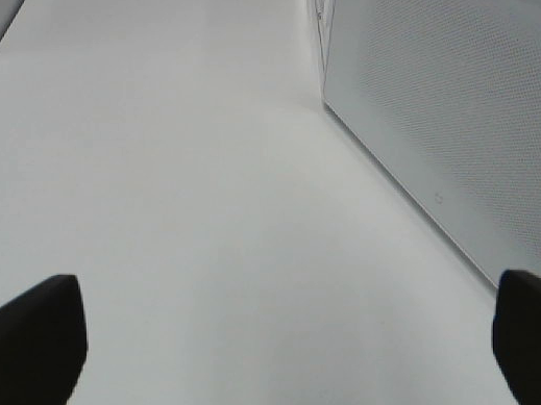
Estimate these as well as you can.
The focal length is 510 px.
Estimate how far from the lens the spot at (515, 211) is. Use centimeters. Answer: 34.2 cm.
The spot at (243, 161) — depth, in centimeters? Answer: 48.0 cm.
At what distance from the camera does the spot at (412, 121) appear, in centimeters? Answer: 40.8 cm.
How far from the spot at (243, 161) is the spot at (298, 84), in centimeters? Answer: 13.0 cm.
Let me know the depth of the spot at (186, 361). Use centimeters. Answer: 35.6 cm.
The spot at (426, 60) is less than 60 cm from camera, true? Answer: Yes.
